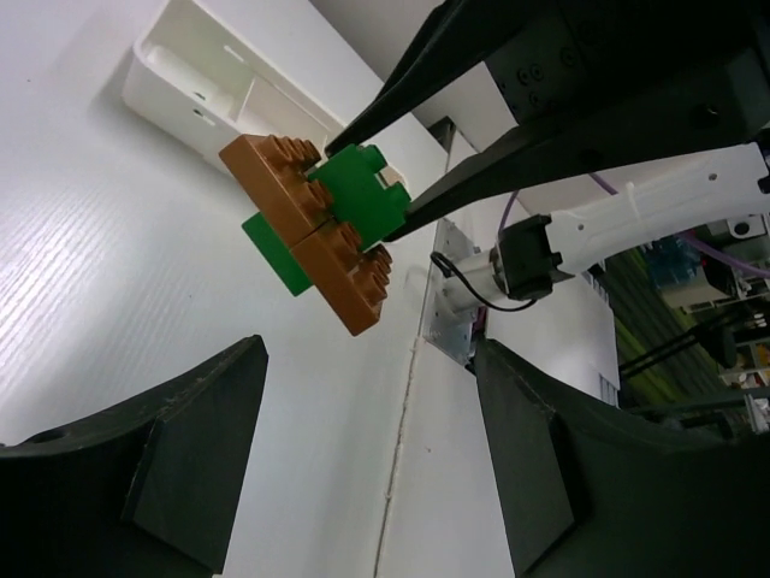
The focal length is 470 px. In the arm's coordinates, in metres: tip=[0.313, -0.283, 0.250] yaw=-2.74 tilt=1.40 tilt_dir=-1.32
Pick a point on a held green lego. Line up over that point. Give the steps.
Held green lego: pixel (361, 193)
Spot straight below the gripper: (129, 442)
Offset right in the picture ≈ -0.013 m (measured parallel to the ground, though from here the point appears right of the landing spot)
Offset up in the picture ≈ 0.048 m
Picture right, in the arm's axes = (cos(yaw), sin(yaw)) = (cos(-2.74), sin(-2.74)) = (-0.920, -0.391)
Picture up, in the arm's axes = (-sin(yaw), cos(yaw)) = (0.391, -0.920)
Move = offset right * picture right + offset up * picture up = -0.013 * (-0.920, -0.391) + 0.048 * (0.391, -0.920) = (0.031, -0.039) m
New position = tip + move = (0.313, -0.283) + (0.031, -0.039) = (0.344, -0.322) m
Length of the move = sqrt(0.031^2 + (-0.039)^2) = 0.050 m
Already lined up (within 0.02 m)? 0.050 >= 0.02, so no
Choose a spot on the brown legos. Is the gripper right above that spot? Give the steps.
Brown legos: pixel (307, 229)
Spot straight below the gripper: (129, 442)
Offset right in the picture ≈ -0.034 m (measured parallel to the ground, though from here the point appears right of the landing spot)
Offset up in the picture ≈ 0.023 m
Picture right, in the arm's axes = (cos(yaw), sin(yaw)) = (cos(-2.74), sin(-2.74)) = (-0.920, -0.391)
Picture up, in the arm's axes = (-sin(yaw), cos(yaw)) = (0.391, -0.920)
Move = offset right * picture right + offset up * picture up = -0.034 * (-0.920, -0.391) + 0.023 * (0.391, -0.920) = (0.040, -0.008) m
New position = tip + move = (0.313, -0.283) + (0.040, -0.008) = (0.353, -0.291) m
Length of the move = sqrt(0.040^2 + (-0.008)^2) = 0.041 m
Lined up (within 0.02 m)? 0.041 >= 0.02, so no
